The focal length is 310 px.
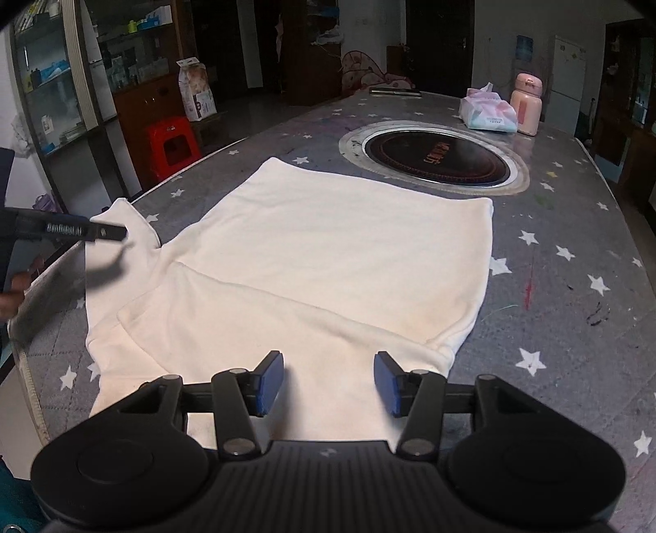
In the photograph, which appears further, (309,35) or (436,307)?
(309,35)

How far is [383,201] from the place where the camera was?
313mm

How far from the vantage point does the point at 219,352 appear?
188mm

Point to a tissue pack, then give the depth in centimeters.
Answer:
(488, 113), 51.0 centimeters

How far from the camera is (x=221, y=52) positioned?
3494mm

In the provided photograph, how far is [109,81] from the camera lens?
126.8cm

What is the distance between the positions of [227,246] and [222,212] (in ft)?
0.208

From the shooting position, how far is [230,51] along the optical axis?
358.1 centimetres

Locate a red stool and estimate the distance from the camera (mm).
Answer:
[172, 146], 1698 mm

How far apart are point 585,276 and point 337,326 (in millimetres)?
262

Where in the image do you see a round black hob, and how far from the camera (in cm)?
(437,158), 42.8 cm

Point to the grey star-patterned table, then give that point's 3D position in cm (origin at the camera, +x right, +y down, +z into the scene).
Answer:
(574, 287), at (23.5, 0.4, 21.9)

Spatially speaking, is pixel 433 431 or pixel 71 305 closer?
pixel 433 431

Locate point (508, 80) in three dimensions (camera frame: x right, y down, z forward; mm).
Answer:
(2664, -2974, 3147)

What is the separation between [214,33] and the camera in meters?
3.216

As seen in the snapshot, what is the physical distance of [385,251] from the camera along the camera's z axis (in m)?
0.255

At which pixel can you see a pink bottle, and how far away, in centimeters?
[526, 105], 50.7 centimeters

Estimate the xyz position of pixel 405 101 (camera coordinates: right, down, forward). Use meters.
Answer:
(0.222, -0.515, 0.732)

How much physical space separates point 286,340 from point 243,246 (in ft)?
0.378

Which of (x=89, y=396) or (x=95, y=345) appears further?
(x=95, y=345)

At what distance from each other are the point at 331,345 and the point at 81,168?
2.047 meters

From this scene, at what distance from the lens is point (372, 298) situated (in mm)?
220
